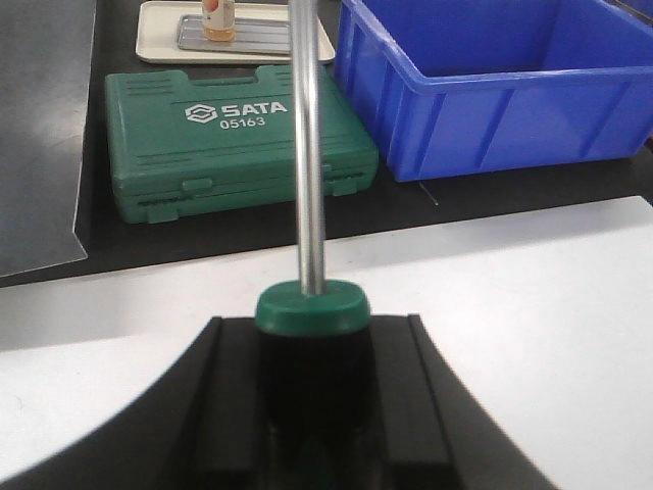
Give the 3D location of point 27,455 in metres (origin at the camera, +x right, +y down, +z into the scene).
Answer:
(-0.262, 0.211, 0.461)

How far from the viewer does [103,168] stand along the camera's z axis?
65.4 centimetres

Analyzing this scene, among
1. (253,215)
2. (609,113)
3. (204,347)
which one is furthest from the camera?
(609,113)

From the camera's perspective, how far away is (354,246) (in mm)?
693

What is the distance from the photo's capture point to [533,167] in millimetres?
809

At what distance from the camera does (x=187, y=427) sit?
0.245 feet

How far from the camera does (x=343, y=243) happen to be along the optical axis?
0.696 m

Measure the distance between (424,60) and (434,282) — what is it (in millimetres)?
505

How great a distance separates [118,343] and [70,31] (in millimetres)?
647

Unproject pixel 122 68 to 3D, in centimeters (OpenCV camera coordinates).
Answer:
(-33.3, -26.8, 88.0)

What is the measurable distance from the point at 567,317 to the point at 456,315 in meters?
0.143

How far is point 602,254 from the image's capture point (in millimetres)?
731

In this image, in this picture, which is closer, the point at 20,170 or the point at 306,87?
the point at 306,87

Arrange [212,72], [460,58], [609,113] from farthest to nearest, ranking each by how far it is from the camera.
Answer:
[460,58]
[212,72]
[609,113]

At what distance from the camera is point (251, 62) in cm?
94.8

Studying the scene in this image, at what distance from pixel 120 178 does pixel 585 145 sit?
67.5 cm

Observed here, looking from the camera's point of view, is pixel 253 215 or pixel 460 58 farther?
pixel 460 58

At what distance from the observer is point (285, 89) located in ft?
2.471

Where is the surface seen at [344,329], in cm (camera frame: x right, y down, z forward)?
(0.6, 2.2, 10.4)

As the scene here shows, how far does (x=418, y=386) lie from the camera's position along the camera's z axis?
87 millimetres

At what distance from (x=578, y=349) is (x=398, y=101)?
1.238 feet

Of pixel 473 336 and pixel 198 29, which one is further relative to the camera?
pixel 198 29

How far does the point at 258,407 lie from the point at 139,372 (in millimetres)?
495
